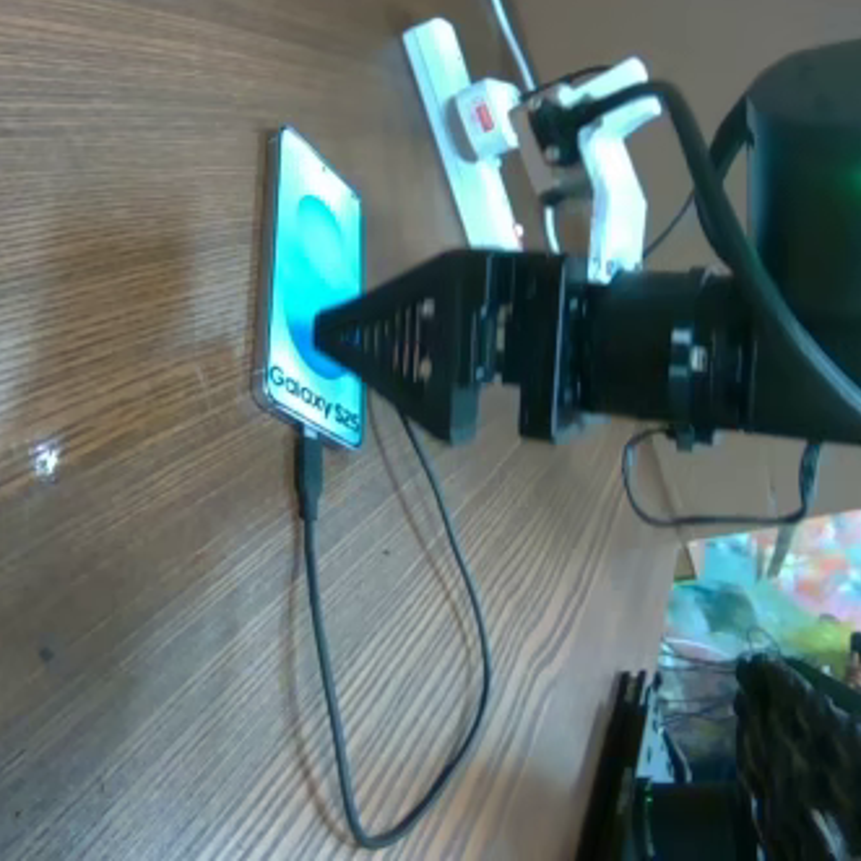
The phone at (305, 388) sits 27 centimeters from the gripper's fingertips.
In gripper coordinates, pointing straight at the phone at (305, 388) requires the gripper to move down.
